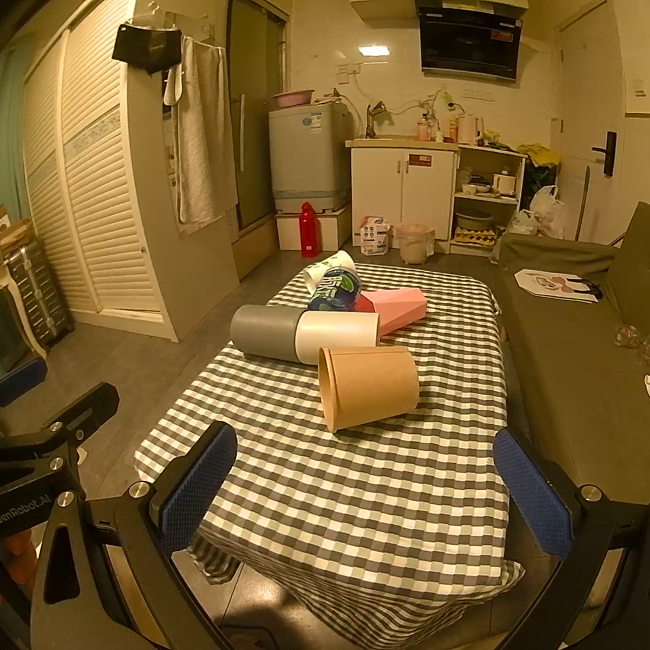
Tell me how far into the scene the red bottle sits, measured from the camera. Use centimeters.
~206.1cm
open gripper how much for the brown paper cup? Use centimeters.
~7.3cm
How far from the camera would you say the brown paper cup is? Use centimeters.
~28.1cm
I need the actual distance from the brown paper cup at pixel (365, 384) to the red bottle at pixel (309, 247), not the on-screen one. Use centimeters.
~193.9cm
